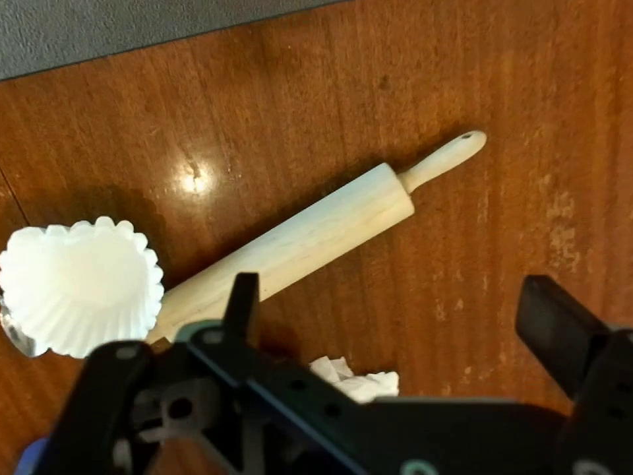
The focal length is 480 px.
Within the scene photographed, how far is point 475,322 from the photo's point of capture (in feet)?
1.954

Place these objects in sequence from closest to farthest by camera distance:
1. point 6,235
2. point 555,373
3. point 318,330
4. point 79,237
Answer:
point 555,373
point 79,237
point 6,235
point 318,330

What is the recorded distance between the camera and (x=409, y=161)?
49.5 centimetres

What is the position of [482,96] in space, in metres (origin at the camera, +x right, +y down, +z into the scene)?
(0.161, -0.137, 0.479)

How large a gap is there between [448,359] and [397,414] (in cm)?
55.6

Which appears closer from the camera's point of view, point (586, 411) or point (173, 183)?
point (586, 411)

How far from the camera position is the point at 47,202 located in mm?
451

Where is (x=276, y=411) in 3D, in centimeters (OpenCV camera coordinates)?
(-0.7, 3.1, 8.6)

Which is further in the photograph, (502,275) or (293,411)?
(502,275)

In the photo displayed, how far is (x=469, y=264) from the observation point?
1.828 ft

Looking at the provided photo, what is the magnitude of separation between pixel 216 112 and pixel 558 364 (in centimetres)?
37.6

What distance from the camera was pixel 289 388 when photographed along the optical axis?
0.090 metres

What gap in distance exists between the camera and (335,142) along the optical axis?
1.555 feet

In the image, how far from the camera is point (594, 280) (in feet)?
1.961

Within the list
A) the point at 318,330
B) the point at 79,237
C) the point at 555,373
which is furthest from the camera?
the point at 318,330

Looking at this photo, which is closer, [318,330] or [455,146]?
[455,146]

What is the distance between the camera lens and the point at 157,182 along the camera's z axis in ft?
1.512

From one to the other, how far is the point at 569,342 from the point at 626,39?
0.469 metres

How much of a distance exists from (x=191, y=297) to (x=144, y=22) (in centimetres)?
55.3

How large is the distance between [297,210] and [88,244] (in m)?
0.203

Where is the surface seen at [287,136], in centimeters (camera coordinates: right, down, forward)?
(-2.8, -9.7, 46.3)

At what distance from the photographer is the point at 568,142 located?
20.28 inches
